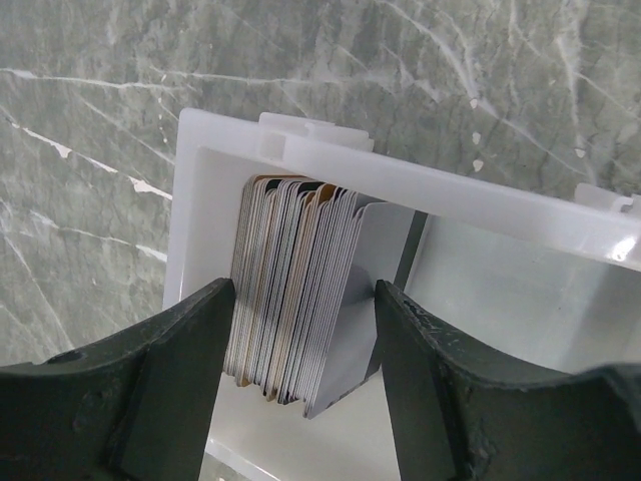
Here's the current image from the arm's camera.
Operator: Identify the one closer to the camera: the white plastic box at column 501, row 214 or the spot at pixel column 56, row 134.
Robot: the white plastic box at column 501, row 214
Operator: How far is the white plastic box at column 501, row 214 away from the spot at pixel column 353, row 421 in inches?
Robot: Somewhere around 4 inches.
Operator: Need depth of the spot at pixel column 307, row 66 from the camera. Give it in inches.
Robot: Looks like 7 inches.
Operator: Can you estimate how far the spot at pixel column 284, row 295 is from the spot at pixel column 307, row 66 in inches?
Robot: They're about 4 inches apart.
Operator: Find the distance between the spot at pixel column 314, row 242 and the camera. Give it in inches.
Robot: 5 inches, roughly.
